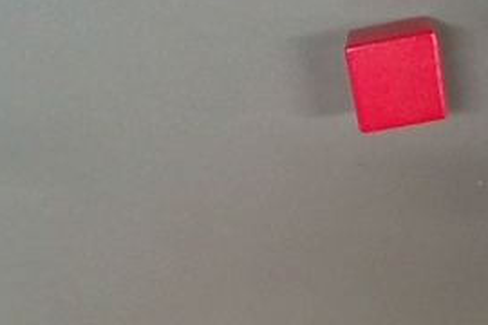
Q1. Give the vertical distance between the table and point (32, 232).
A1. roughly 0.0 centimeters

